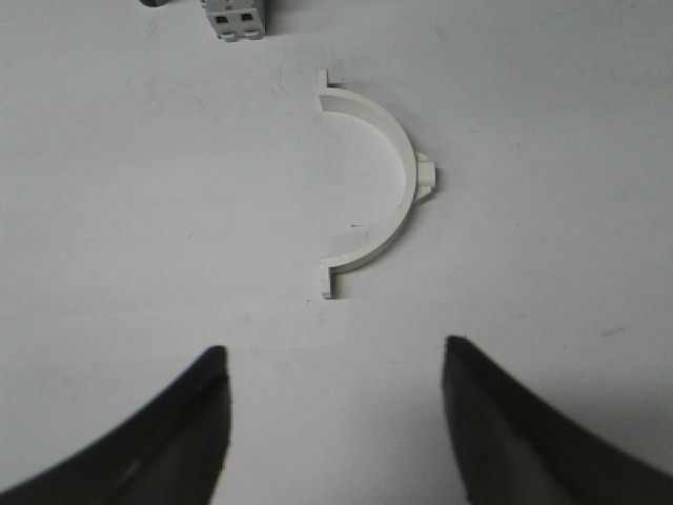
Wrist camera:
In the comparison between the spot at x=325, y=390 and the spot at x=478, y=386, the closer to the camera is the spot at x=478, y=386.
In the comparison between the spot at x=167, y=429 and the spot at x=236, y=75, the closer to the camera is the spot at x=167, y=429.
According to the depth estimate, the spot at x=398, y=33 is 37.1 cm from the camera.
